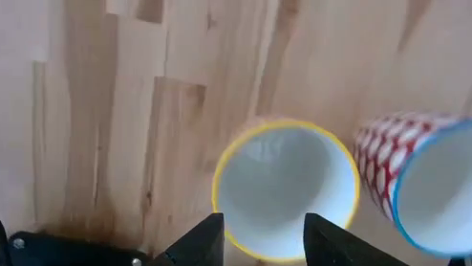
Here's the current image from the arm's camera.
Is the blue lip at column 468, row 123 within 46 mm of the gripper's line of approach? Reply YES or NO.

NO

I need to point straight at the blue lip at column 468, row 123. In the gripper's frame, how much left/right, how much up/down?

right 112 mm / up 24 mm

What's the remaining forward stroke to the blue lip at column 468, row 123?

67 mm

